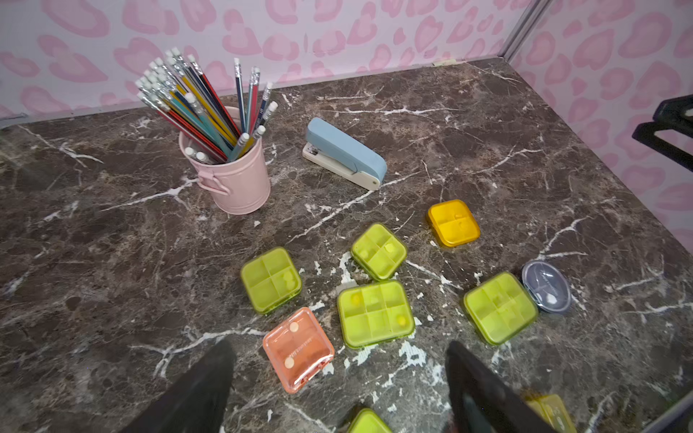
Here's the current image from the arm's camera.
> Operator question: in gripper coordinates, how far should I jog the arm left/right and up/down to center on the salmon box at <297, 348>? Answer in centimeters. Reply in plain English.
To line the gripper up with the salmon box at <297, 348> in its own frame, it should move 4.9 centimeters to the left and 17.8 centimeters down.
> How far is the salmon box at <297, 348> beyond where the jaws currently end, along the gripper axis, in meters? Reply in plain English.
The gripper's remaining advance to be level with the salmon box at <297, 348> is 0.132 meters.
